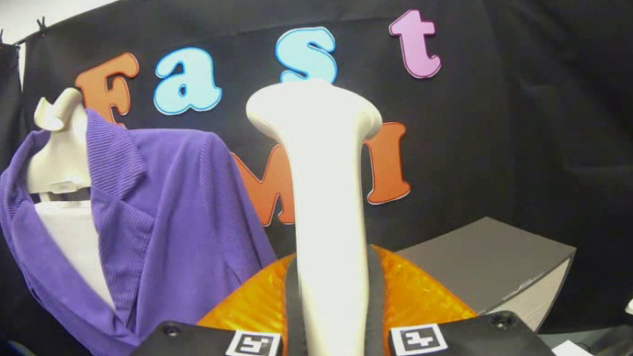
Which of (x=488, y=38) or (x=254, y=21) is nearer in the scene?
(x=254, y=21)

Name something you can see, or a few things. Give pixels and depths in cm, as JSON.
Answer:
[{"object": "steamer", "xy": [329, 229], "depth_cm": 11.6}, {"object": "soft purple jacket", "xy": [173, 219], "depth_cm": 29.2}]

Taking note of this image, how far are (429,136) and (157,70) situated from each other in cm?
99.2

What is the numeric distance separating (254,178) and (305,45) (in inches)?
20.74

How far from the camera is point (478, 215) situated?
3.681 ft

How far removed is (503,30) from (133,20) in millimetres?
1512

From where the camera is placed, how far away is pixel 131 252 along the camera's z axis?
281mm

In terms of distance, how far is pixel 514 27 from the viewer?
0.914 meters

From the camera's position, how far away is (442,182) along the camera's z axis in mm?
1068

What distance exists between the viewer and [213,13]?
2.752 ft

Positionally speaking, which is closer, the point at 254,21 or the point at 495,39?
the point at 254,21

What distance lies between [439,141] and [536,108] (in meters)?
0.485

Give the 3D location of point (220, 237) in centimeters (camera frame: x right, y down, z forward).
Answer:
(-10.3, 7.6, 30.8)

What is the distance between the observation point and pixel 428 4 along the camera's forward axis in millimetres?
928

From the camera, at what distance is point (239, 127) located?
91.7 centimetres

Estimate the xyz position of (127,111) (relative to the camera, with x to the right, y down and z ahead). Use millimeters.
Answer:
(-652, -228, 859)

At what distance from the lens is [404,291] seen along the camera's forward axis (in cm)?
10.3

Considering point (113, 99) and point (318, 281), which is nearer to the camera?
point (318, 281)
